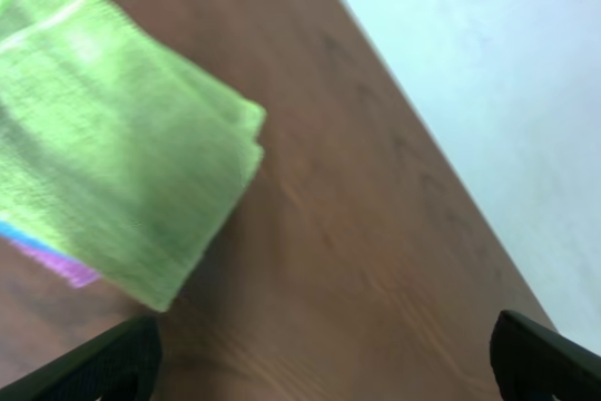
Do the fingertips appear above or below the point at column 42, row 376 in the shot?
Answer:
Above
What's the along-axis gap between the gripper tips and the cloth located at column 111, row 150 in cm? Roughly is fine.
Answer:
13 cm
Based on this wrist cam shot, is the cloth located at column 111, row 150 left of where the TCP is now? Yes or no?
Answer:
Yes
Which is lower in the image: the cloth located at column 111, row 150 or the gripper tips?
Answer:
The gripper tips
